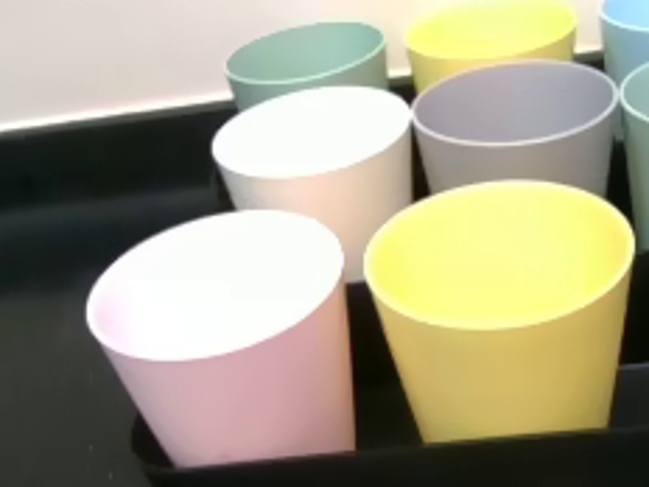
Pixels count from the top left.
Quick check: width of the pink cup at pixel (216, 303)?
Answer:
7.0 cm.
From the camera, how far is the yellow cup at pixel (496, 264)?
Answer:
31.6 cm.
